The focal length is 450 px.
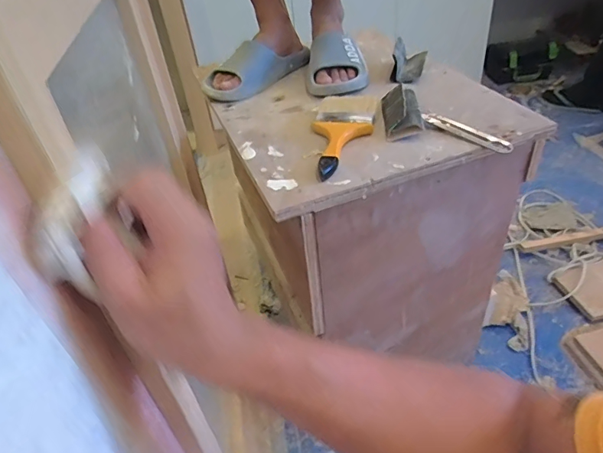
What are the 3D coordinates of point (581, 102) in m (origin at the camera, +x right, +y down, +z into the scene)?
(1.243, -0.549, 1.979)

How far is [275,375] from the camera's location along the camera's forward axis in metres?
0.279

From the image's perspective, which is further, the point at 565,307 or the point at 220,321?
the point at 565,307

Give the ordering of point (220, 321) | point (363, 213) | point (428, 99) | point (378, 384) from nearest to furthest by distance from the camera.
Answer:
point (220, 321) → point (378, 384) → point (363, 213) → point (428, 99)

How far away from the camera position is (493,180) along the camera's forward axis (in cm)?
67.8

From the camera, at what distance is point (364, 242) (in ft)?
2.093

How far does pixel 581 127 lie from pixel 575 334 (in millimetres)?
1393

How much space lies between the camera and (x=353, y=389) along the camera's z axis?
29.2 cm

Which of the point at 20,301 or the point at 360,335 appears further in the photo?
the point at 360,335

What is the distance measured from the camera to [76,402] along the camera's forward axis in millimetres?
254

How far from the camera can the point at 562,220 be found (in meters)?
1.335

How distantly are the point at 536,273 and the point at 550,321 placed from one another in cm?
19.4

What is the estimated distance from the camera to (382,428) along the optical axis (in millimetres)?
299

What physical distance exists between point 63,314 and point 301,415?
15.9 cm

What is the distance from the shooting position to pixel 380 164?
60.7 centimetres

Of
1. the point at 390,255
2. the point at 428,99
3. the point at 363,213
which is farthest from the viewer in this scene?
the point at 428,99

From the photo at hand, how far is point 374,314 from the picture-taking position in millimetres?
779

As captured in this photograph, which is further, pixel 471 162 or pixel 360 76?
pixel 360 76

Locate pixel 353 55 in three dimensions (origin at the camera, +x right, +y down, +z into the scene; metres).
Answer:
(0.096, -0.315, 0.819)

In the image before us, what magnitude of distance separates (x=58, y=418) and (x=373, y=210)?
1.486ft

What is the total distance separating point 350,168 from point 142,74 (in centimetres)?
33.0

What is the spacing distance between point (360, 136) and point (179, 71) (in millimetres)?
1180

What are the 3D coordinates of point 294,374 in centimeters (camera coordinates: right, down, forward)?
(-0.4, 9.4, 28.2)
